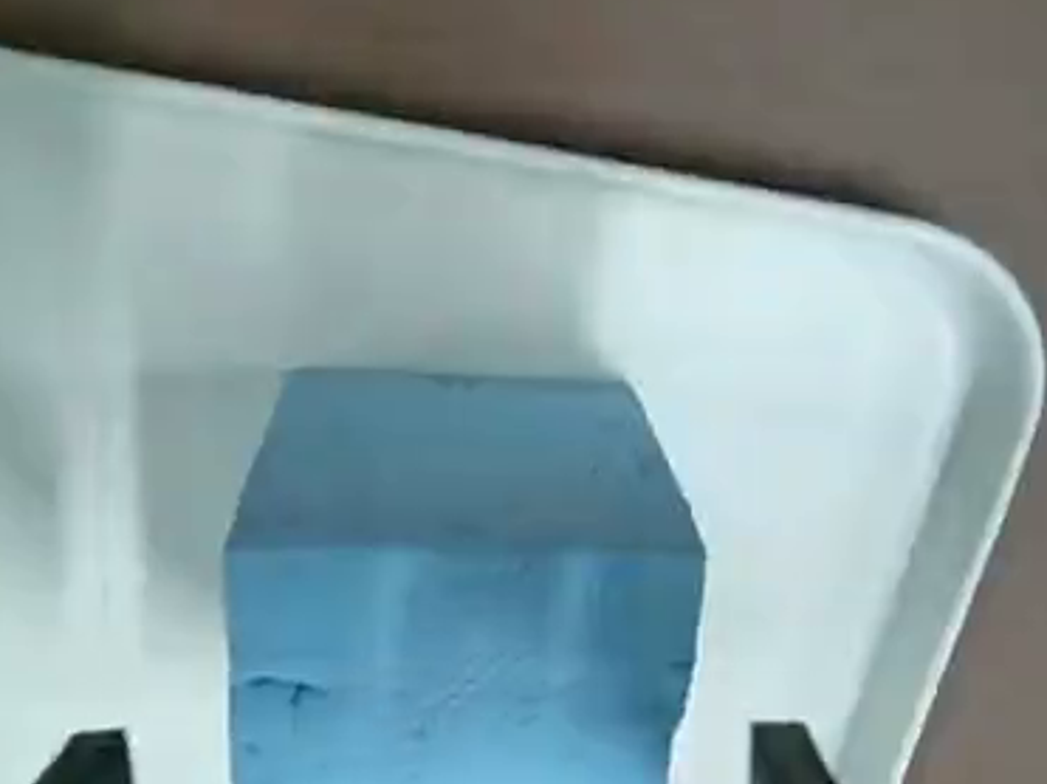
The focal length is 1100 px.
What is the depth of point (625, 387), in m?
0.210
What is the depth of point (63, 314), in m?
0.201
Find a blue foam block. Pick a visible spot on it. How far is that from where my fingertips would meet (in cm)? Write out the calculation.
Where the fingertips would meet: at (451, 742), depth: about 15.6 cm
Blue foam block: at (461, 624), depth: about 15.8 cm
Ahead = object depth - fingertip depth = 15.8 - 15.6 = 0.2 cm
Right of the fingertips: about 0.1 cm
Down from the fingertips: about -1.6 cm
Straight-line distance = sqrt(ahead^2 + right^2 + down^2) = sqrt(0.2^2 + 0.1^2 + (-1.6)^2) = 1.6 cm
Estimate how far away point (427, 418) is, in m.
0.194
